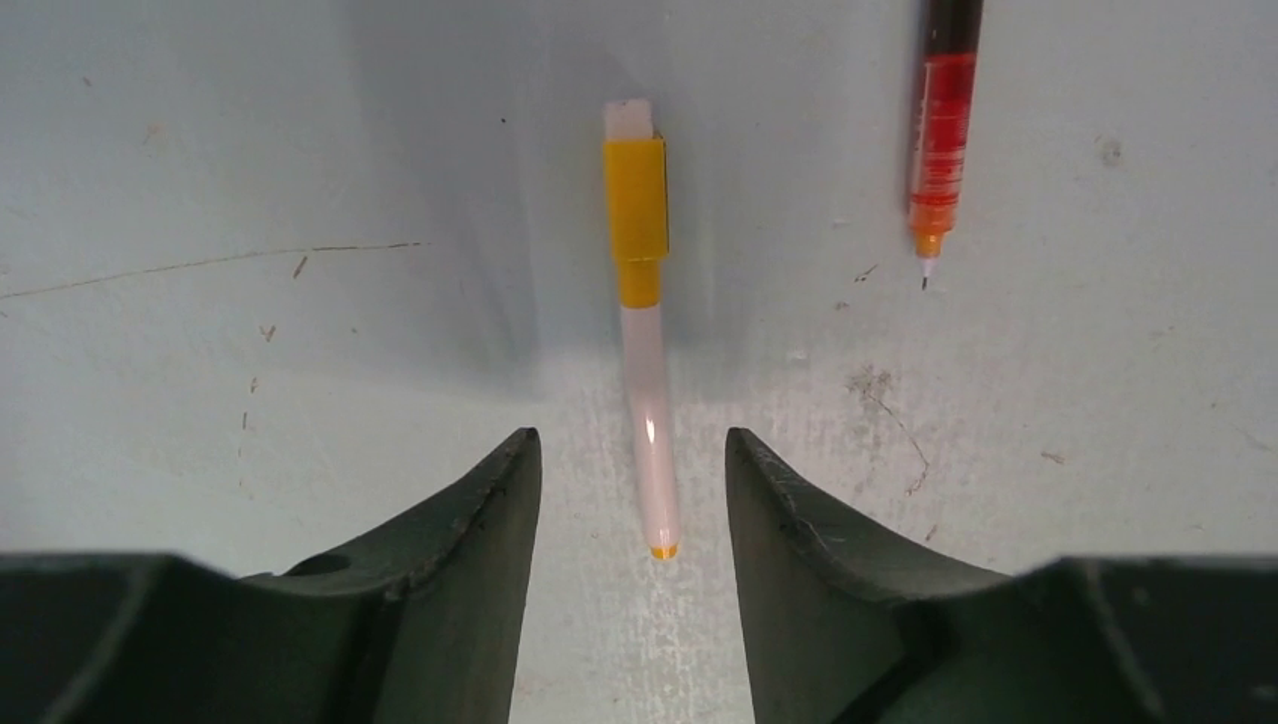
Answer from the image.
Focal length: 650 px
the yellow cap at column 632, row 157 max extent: 1.4 in
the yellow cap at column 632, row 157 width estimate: 0.4 in
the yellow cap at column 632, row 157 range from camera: 4.9 in
